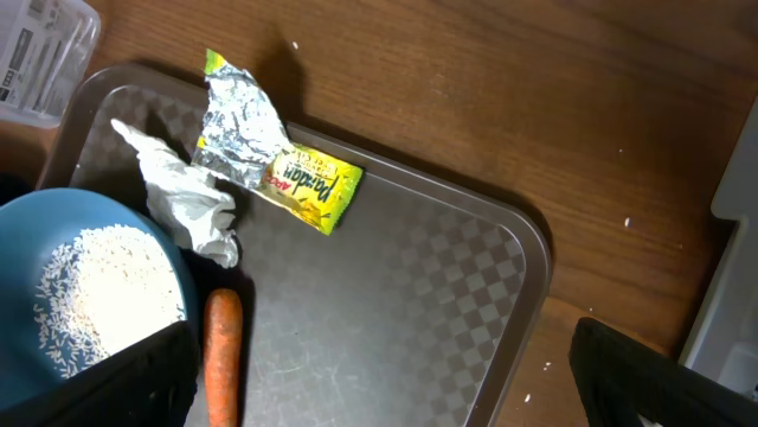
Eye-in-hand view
To grab the light-blue bowl located at (x=45, y=217), should the gripper move toward the right or left side of the image?

left

With a dark bar growing down from the image's top, would the white tissue stay uncovered longer than the foil wrapper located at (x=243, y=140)?

yes

Which way should the gripper move sideways to back away from the foil wrapper, right or left, from the camera's view?

right

If the gripper sweeps from the far left of the camera view to the far right, does it pass the white tissue after or before passing its current position?

before

If this photo were mirrored left to right, would the white tissue end up on the left half?

no

Imagine arms parked at each side of the frame. Which arm, left or right, would need to stretch more to reach the foil wrapper?

right

